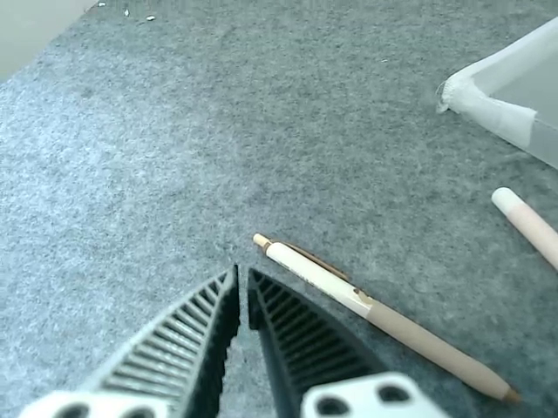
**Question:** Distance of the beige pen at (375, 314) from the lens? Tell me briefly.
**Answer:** Somewhere near 17.1 cm.

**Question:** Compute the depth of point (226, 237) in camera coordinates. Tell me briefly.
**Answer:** It's roughly 22.2 cm from the lens.

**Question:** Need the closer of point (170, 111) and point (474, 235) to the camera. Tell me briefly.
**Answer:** Going with point (474, 235).

